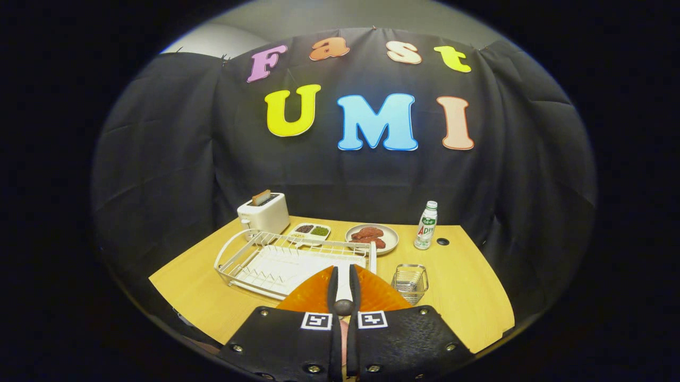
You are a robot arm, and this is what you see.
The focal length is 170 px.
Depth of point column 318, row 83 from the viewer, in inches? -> That's 26.7 inches.
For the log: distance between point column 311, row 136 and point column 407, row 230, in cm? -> It's about 67.9 centimetres.
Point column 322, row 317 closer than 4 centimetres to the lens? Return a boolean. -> false
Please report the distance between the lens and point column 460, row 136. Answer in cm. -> That's 62.8 centimetres.
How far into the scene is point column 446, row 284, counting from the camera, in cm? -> It's about 37.7 centimetres away.
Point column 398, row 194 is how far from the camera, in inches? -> Maybe 30.6 inches.
